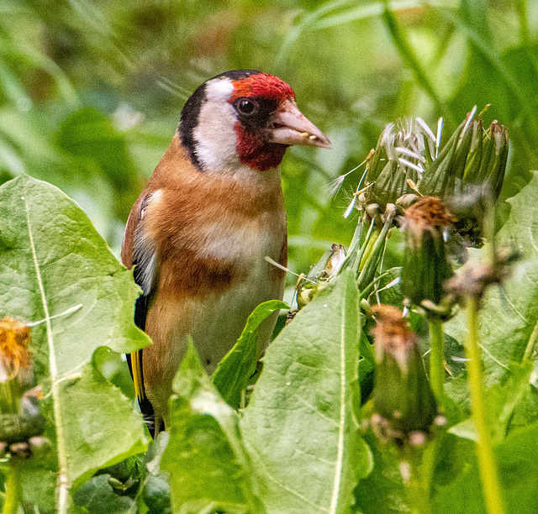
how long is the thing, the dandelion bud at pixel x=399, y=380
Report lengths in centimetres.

2.7 cm

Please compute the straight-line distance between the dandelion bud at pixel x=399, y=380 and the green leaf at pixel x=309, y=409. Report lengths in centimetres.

2.7 cm

